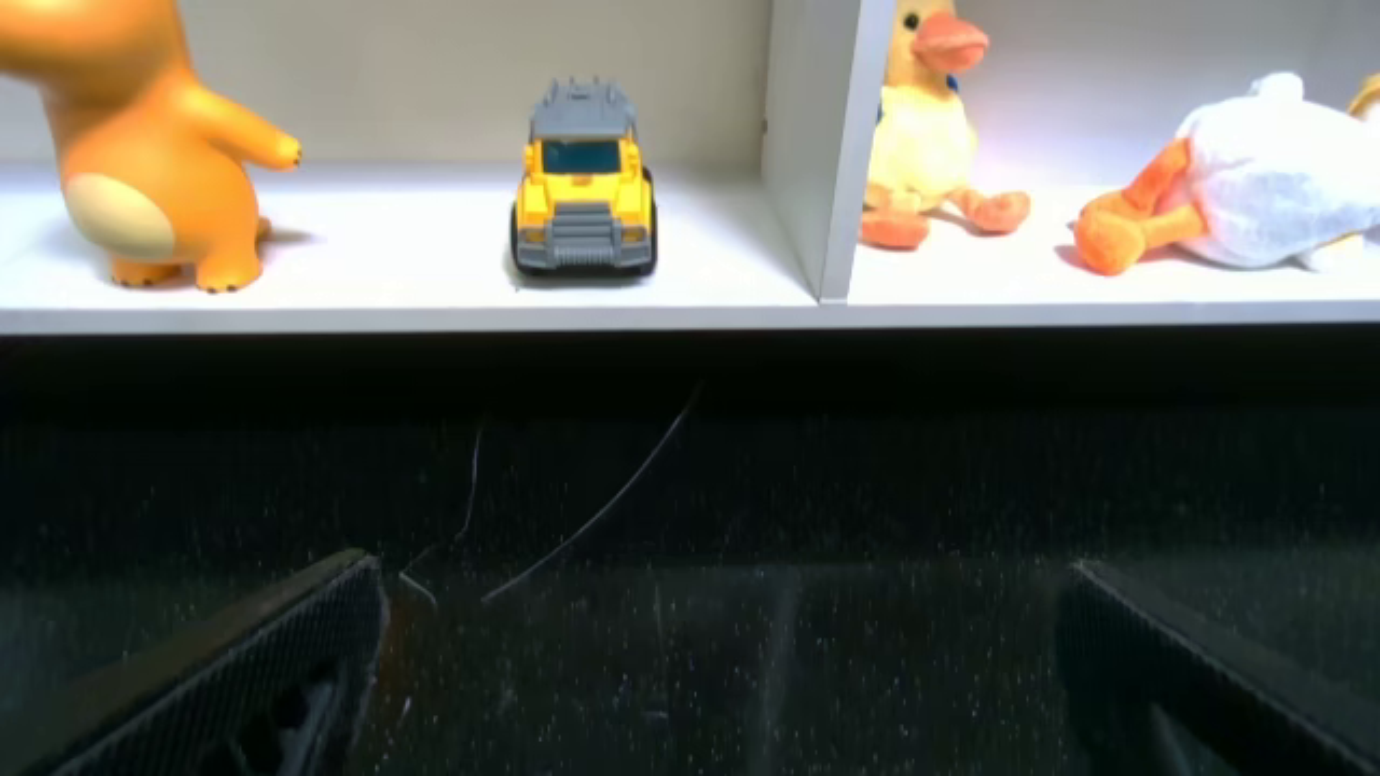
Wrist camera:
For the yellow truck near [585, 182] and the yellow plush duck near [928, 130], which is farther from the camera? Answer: the yellow plush duck
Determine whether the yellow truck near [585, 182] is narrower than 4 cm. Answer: no
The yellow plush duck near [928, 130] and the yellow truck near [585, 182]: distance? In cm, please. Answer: 17.3 cm
